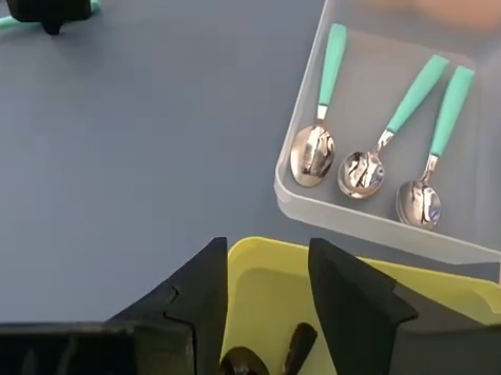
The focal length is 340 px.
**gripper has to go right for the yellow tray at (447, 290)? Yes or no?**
yes

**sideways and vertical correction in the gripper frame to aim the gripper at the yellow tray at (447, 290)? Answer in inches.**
right: 5.2 in, down: 3.4 in

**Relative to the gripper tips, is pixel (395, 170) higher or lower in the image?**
higher

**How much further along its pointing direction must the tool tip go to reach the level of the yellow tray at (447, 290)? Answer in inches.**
3.9 in

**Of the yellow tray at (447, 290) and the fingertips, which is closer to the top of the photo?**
the fingertips

